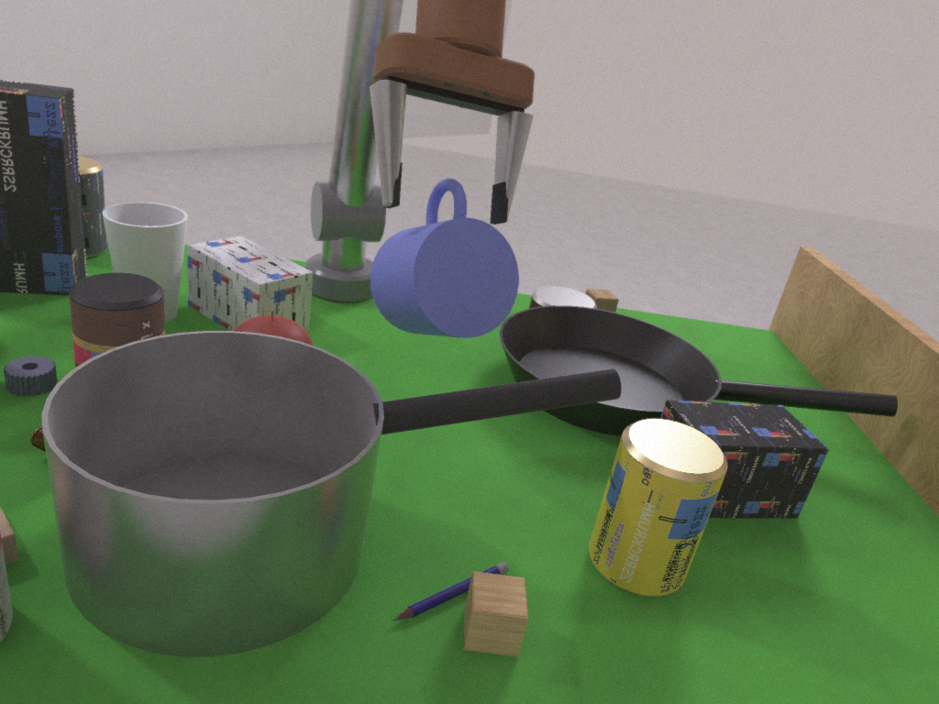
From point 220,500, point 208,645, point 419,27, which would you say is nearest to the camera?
point 220,500

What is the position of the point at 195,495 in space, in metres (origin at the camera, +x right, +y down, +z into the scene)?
(-0.203, 0.106, 0.548)

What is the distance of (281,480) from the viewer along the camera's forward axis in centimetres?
57.9

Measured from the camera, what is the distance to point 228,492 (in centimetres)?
55.7

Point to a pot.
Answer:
(229, 447)

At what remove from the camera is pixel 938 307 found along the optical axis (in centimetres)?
370.8

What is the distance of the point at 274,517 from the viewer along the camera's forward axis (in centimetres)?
39.9

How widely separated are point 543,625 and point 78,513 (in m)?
0.29

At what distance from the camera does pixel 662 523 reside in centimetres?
50.2

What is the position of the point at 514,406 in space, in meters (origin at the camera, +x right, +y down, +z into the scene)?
(0.031, 0.037, 0.505)

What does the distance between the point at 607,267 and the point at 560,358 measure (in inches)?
104.57

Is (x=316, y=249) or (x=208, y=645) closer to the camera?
(x=208, y=645)

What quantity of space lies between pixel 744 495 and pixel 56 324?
67.8 centimetres

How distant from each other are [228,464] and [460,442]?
0.20m

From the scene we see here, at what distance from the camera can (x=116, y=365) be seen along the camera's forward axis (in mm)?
504

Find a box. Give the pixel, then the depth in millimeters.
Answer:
(246, 283), 753 millimeters

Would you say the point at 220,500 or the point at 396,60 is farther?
the point at 396,60

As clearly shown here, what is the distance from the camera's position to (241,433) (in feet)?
1.92

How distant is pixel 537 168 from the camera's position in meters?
5.14
